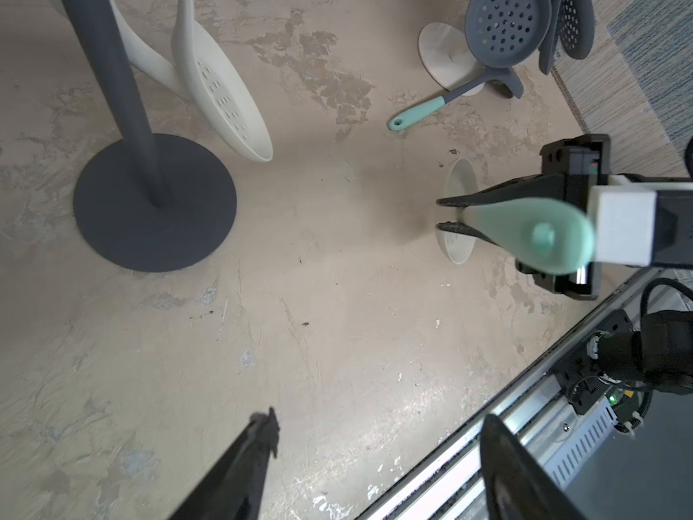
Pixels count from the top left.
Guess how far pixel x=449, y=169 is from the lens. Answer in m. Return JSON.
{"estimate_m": 0.475}
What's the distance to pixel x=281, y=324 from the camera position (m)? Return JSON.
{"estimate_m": 0.357}
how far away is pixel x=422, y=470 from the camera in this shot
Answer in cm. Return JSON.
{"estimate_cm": 36.7}
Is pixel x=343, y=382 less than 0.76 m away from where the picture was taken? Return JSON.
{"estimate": true}
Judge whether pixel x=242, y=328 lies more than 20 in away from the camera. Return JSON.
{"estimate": false}
